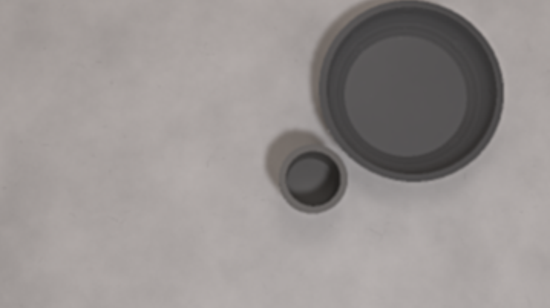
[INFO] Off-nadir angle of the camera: 6 degrees
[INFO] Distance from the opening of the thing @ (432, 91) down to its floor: 0.02 m
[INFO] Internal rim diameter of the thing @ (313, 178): 0.03 m
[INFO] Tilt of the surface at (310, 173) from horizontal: 0 degrees
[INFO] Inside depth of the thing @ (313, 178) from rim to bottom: 0.03 m
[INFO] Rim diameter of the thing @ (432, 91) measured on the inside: 0.11 m
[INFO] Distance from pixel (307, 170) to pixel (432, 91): 0.10 m
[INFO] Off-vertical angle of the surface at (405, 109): 90 degrees
